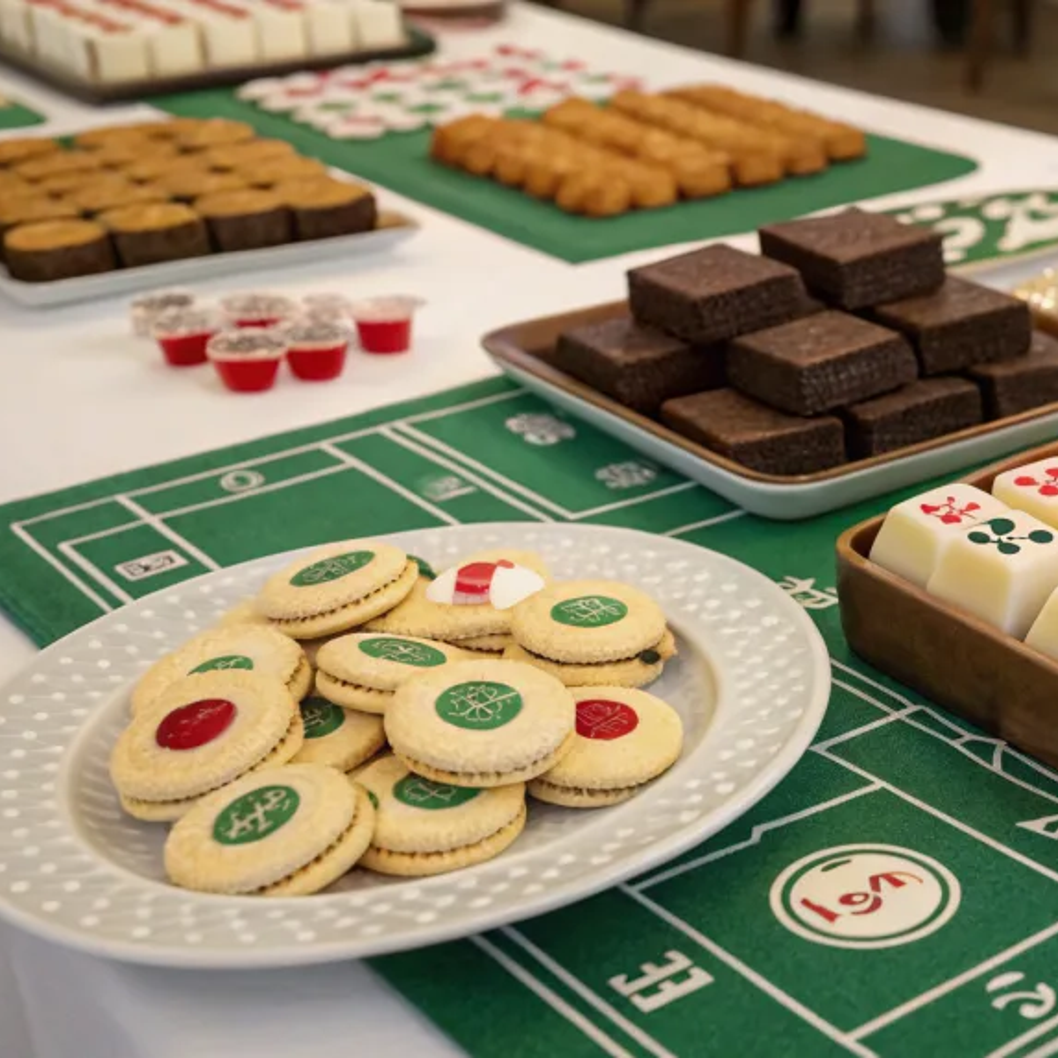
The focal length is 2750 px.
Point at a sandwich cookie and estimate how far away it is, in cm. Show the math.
Pixel: (272, 833)
Edges: (165, 859), (373, 809)
Size in pixels = √((373 − 165)² + (859 − 809)²) = 214 px
Physical size ≈ 6.2 cm
Depth = focal length × physical size / size in pixels = 2750 × 6.2 / 214 = 79.7 cm
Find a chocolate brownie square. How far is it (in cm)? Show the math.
Pixel: (820, 362)
Edges: (730, 368), (916, 357)
Size in pixels = √((916 − 730)² + (368 − 357)²) = 186 px
Physical size ≈ 7.3 cm
Depth = focal length × physical size / size in pixels = 2750 × 7.3 / 186 = 107.9 cm
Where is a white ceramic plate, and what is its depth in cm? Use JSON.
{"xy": [565, 855], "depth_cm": 79.7}
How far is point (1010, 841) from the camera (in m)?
0.846
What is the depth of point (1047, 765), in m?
0.880
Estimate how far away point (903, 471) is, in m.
1.063
